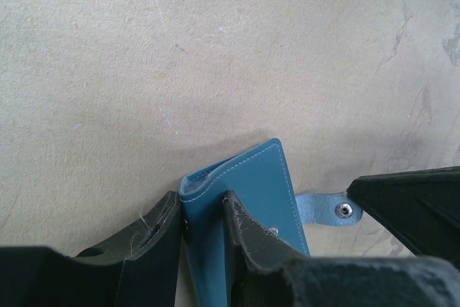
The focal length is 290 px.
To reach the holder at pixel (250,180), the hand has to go right.
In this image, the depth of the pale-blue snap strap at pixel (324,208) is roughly 19.3 cm.
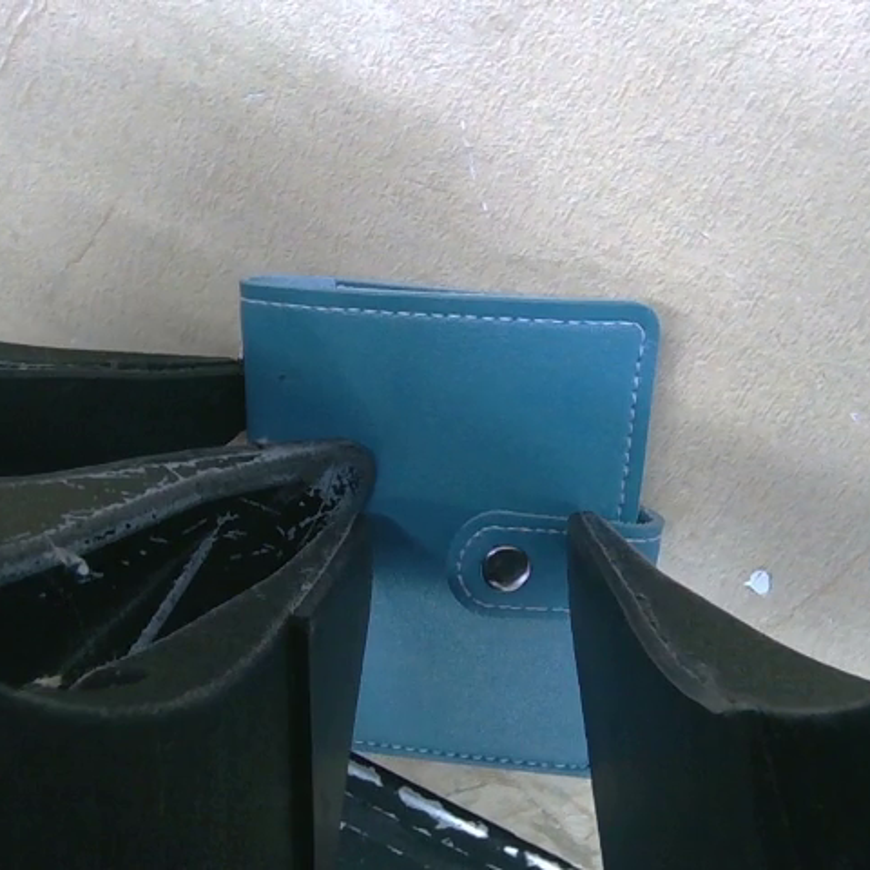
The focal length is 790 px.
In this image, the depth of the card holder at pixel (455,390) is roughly 14.7 cm.
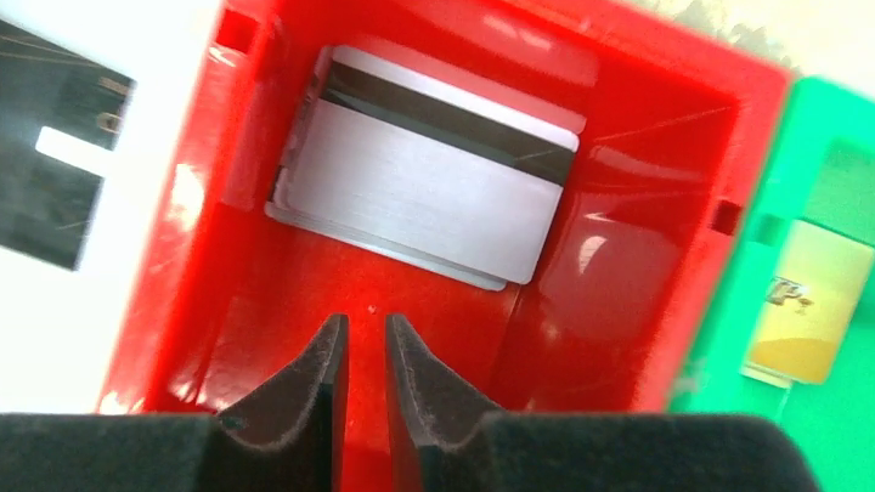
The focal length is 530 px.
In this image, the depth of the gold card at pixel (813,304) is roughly 19.4 cm.
